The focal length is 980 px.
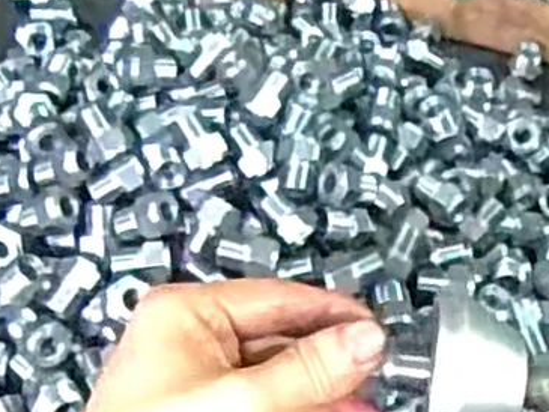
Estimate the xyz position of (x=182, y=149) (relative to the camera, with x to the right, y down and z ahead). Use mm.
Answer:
(-46, -29, 498)

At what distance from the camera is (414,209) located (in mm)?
524

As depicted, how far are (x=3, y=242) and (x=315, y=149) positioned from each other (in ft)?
0.535

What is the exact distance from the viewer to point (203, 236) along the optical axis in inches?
19.12

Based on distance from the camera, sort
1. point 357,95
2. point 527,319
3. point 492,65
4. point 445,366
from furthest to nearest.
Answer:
point 492,65 > point 357,95 > point 527,319 > point 445,366

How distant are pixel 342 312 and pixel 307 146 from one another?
0.164 m

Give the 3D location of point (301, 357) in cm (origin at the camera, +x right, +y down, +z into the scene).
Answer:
(0.9, 4.7, 31.2)

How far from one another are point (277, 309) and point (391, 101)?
24.3 centimetres

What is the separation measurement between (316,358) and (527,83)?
1.290 ft

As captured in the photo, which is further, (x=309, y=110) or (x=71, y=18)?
(x=71, y=18)

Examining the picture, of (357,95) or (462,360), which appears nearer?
(462,360)

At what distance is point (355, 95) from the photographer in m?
0.563

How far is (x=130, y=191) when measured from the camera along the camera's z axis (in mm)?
499

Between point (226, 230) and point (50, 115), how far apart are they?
13.0 centimetres

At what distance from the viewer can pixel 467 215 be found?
0.522 meters

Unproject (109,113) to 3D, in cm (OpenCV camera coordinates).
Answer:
(-8.6, -4.8, 51.4)

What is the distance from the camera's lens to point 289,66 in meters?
0.528

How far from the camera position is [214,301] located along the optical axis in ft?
1.081

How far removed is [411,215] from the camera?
0.522 meters

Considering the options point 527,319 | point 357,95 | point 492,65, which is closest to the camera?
point 527,319

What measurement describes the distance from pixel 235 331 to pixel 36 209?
20.8 centimetres

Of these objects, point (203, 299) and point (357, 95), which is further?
point (357, 95)

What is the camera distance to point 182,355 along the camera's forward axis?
0.313 m
